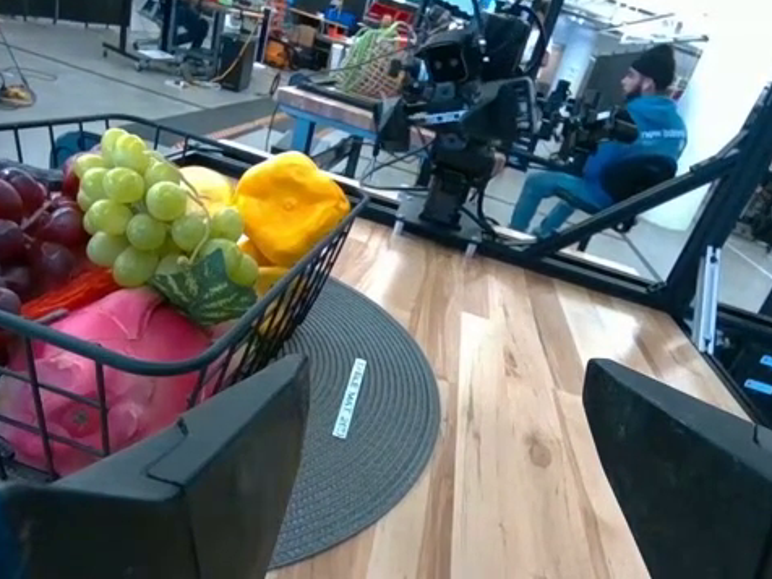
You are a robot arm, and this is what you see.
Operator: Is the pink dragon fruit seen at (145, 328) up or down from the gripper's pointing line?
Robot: Down.
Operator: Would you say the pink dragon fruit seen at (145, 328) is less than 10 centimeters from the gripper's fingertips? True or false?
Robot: False.
